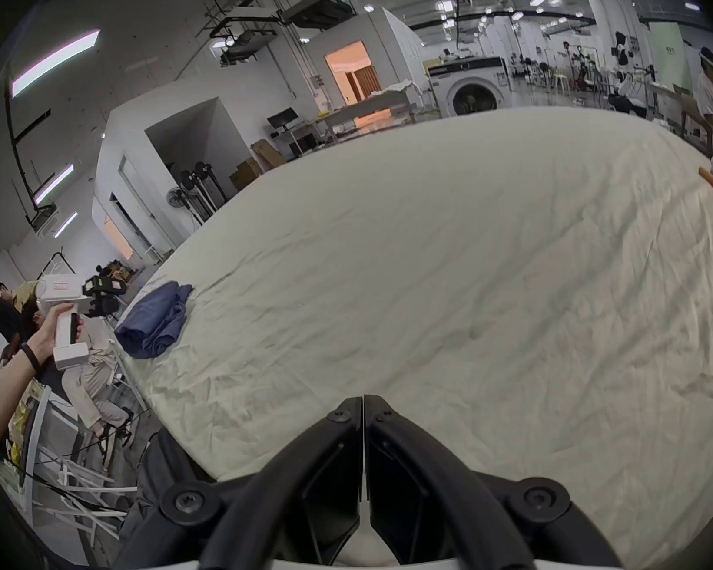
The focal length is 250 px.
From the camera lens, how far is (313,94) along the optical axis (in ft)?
17.06

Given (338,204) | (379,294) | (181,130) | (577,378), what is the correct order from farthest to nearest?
1. (181,130)
2. (338,204)
3. (379,294)
4. (577,378)

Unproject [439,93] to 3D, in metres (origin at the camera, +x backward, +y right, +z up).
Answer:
(-1.480, 0.626, 1.502)

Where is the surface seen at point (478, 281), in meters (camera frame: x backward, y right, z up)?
(-0.207, 0.111, 0.003)

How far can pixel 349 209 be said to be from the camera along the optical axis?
42.1 cm

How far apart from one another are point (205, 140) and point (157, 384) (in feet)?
22.08

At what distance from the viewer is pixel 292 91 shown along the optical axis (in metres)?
5.18

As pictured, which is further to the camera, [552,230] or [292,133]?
[292,133]

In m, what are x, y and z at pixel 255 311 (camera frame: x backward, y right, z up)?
(-0.319, -0.138, -0.035)

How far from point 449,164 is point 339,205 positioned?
227mm

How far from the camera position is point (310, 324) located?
0.846 feet

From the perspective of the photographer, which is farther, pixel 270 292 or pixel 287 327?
pixel 270 292

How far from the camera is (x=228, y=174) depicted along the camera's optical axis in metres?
5.37

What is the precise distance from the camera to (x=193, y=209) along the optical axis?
11.916ft

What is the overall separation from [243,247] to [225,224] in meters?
0.36

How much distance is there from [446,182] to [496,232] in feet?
0.54

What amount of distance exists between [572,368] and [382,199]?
1.189 feet

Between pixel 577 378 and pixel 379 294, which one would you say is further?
pixel 379 294

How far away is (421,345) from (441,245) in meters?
0.12

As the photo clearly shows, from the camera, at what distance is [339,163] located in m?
0.72

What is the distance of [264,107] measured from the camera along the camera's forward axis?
4.88 m

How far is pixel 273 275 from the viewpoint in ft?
1.19

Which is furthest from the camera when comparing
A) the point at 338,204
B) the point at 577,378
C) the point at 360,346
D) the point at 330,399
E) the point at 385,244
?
the point at 338,204
